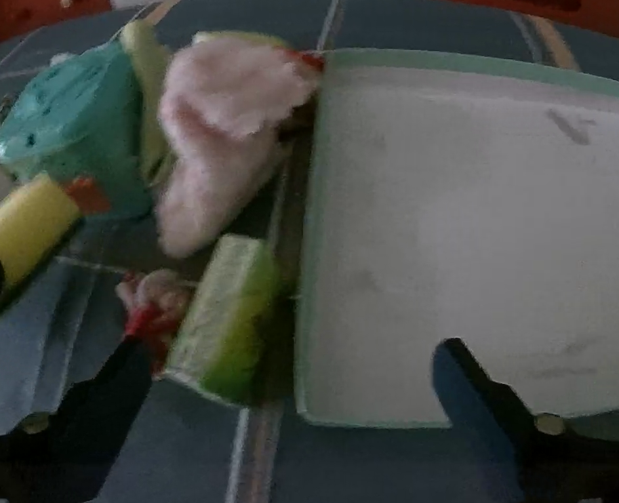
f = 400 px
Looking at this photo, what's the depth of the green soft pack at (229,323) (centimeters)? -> The green soft pack at (229,323) sits about 14.4 cm away.
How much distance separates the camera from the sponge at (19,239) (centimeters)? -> About 12.5 cm from the camera.
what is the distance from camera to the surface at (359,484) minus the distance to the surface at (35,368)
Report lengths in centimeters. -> Depth difference is -3.1 cm.
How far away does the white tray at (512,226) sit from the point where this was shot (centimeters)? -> The camera is 20.4 cm from the white tray at (512,226).
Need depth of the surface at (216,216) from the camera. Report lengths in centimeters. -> The surface at (216,216) sits about 17.9 cm away.
